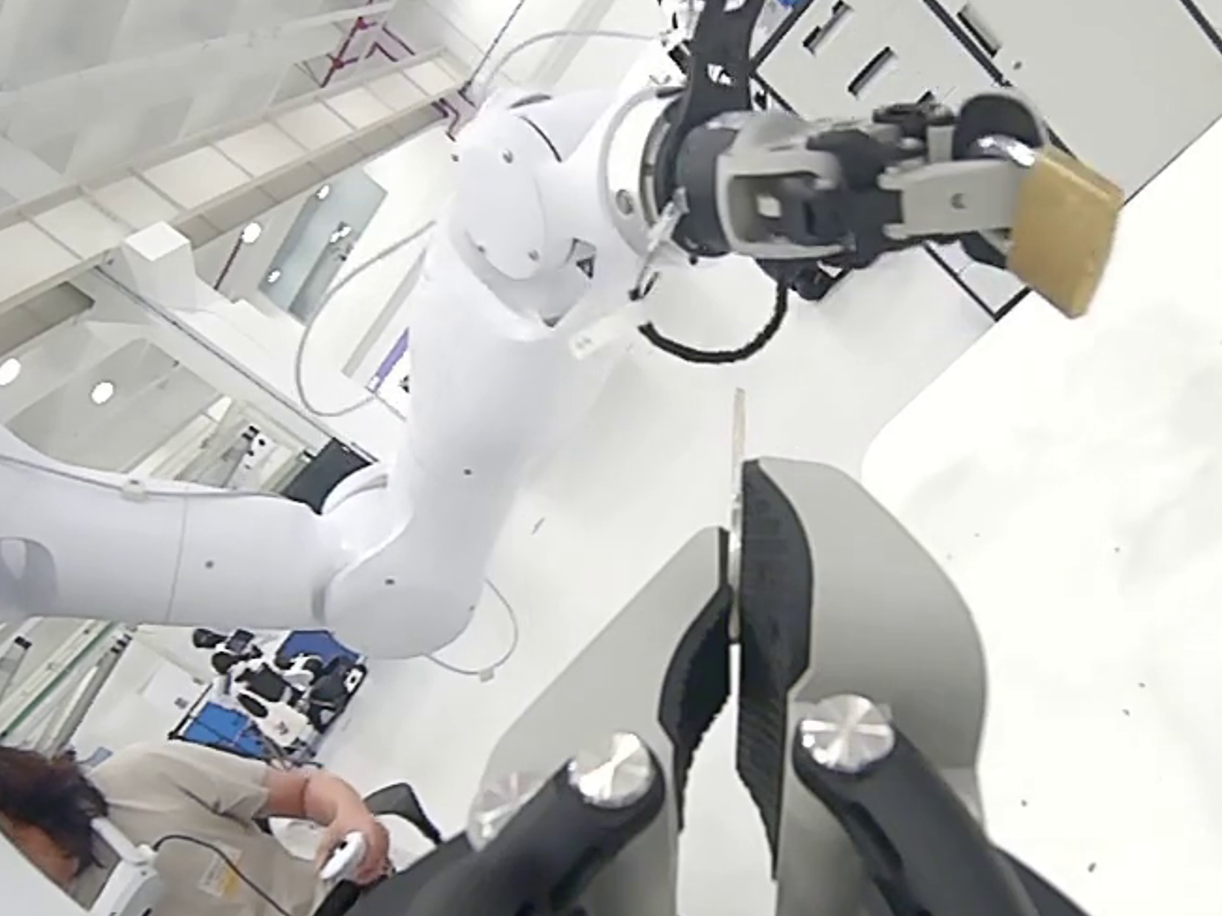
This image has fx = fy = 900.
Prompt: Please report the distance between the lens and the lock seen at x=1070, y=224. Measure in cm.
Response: 27 cm

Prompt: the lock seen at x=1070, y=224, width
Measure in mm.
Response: 32 mm

